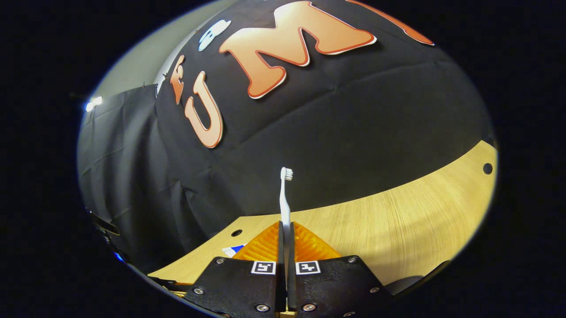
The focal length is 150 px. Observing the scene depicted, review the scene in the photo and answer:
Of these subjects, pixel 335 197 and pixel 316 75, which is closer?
pixel 316 75

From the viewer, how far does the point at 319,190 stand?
16.87 inches

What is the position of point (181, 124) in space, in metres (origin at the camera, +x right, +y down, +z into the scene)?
(-0.498, -0.275, 0.566)

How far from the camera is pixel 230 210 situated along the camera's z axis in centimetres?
68.6

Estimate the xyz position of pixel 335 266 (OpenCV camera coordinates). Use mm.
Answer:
(33, 65, 65)

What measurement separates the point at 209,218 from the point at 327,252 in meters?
0.74

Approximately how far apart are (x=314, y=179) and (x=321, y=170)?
4.0cm

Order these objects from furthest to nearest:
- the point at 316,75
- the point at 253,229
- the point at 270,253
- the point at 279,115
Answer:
the point at 253,229, the point at 279,115, the point at 316,75, the point at 270,253

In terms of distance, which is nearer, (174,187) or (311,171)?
(311,171)

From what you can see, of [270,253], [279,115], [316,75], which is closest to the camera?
[270,253]

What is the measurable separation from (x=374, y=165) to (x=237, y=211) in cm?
63.9

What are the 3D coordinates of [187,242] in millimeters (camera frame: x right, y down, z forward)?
(-567, 481, 646)

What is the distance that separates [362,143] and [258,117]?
295 millimetres

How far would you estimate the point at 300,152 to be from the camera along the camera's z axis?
15.51 inches

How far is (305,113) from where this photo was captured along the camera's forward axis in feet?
1.08

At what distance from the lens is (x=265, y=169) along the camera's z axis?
48.1 centimetres

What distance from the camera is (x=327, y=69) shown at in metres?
0.24

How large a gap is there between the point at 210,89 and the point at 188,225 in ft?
2.51

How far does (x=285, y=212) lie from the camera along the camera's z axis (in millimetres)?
155

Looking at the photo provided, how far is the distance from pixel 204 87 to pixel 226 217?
69.6 cm

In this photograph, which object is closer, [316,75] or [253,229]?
[316,75]

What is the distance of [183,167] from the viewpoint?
2.029ft

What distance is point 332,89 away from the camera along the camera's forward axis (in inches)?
10.52
